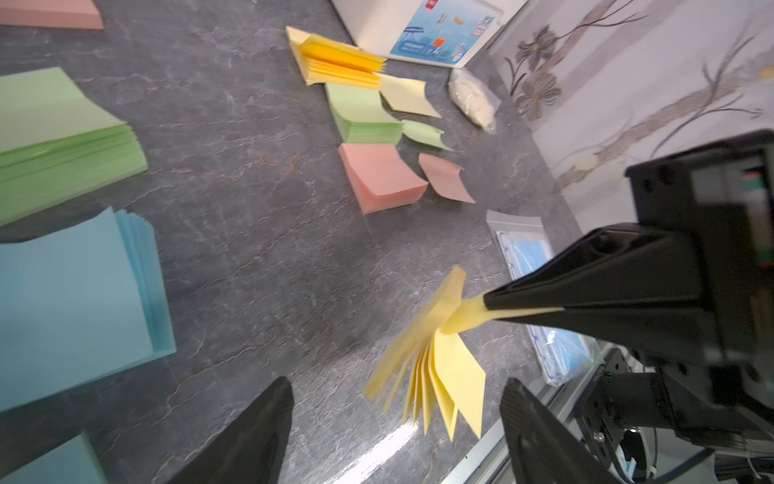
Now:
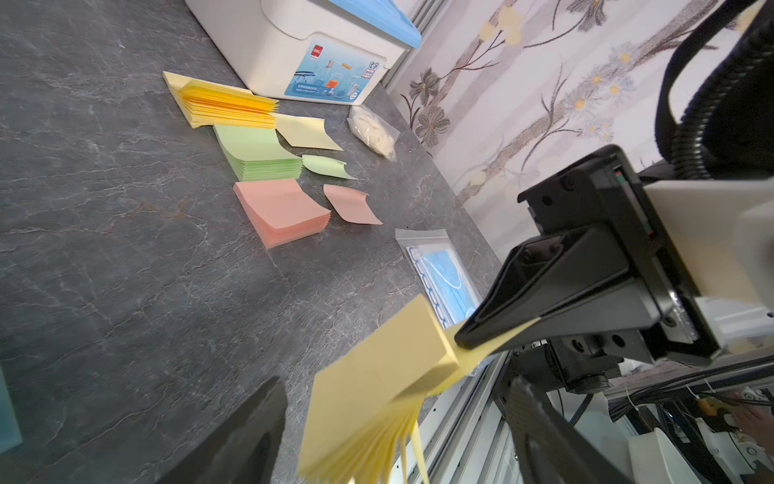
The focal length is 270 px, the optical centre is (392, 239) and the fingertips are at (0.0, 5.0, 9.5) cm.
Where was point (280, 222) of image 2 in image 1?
[378, 188]
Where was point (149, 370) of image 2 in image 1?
[264, 311]
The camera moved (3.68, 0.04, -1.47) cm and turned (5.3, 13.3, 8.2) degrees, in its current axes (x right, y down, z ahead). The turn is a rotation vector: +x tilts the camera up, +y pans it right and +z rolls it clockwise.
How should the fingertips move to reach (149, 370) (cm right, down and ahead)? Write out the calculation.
In image 1: (264, 311)
Lens distortion: small
Corrected for the turn = (264, 311) rotated by (-5.3, -13.3, -8.2) degrees = (186, 378)
Disparity in x = 186 - 149 = 37 px
Pixels from centre = 186 - 392 = -206 px
Depth = (focal length · move right - pixels from centre · move ahead) / disparity = (270 · 3.68 - (-206) · (-1.47)) / 37 = (993.6 - 302.82) / 37 = 690.78 / 37 = 18.7 cm
Right of the camera ≈ -17.0 cm
Down from the camera ≈ 8.5 cm
From the fingertips = (right, down, depth) - fingertips = (-17.0, 8.5, 18.7) - (0.0, 5.0, 9.5) = (-17.0, 3.5, 9.2) cm
Would closing now pinch that exact spot? no
